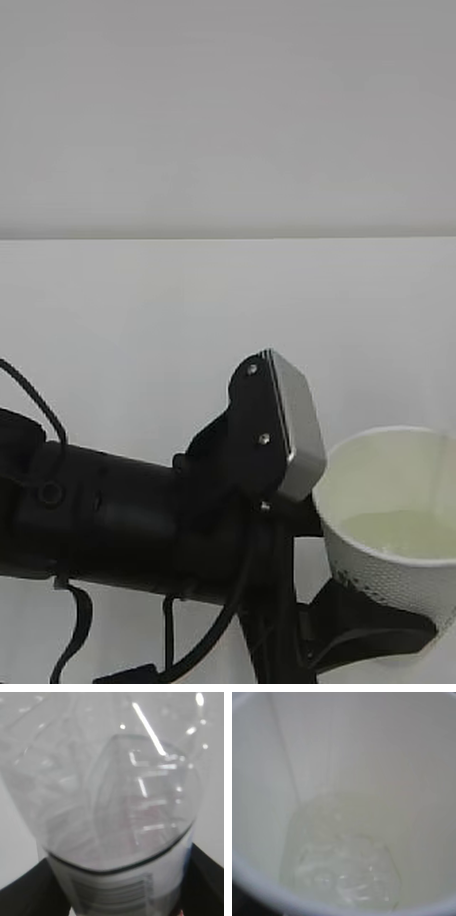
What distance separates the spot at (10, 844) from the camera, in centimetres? The depth of the spot at (10, 844) is 35.5cm.
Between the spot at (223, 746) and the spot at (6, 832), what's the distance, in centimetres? distance from the spot at (223, 746) to the spot at (6, 832) is roughly 34.6cm
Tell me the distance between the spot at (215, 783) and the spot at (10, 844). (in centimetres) As the crow flies, the spot at (215, 783) to the spot at (10, 844) is 31.0cm.
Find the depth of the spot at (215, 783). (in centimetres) The camera depth at the spot at (215, 783) is 31.2cm.
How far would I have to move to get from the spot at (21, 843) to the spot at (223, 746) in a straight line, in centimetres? From the spot at (21, 843) to the spot at (223, 746) it is 33.1cm.
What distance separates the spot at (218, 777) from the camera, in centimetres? The camera is separated from the spot at (218, 777) by 31.4cm.
